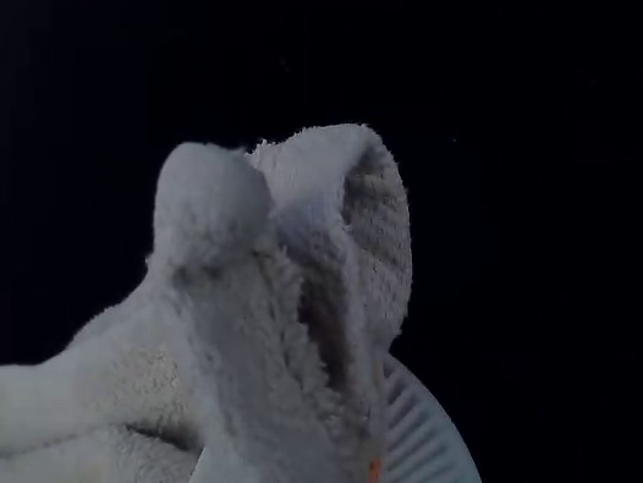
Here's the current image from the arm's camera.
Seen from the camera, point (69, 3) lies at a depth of 14.0 inches.
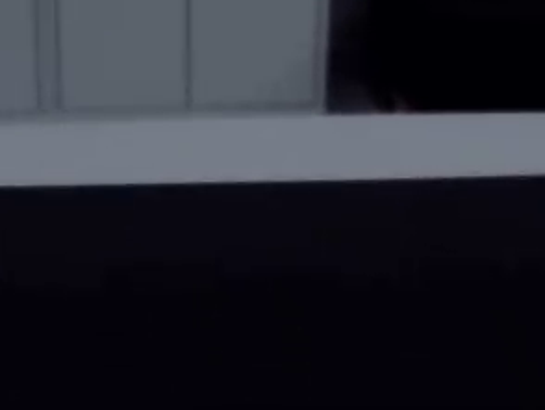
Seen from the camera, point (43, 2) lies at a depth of 135.3 inches.
